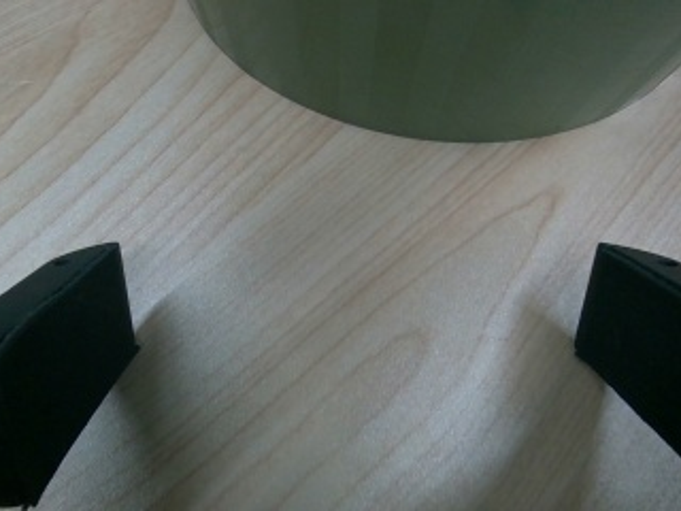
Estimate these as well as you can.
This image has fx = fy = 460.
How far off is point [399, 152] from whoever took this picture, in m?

0.117 meters

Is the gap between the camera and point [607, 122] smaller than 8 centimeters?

no

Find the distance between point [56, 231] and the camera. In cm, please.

10.3 centimeters

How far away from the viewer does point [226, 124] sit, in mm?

118 millimeters

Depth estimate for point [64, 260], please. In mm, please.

74 millimeters

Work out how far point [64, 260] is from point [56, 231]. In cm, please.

3.7 centimeters

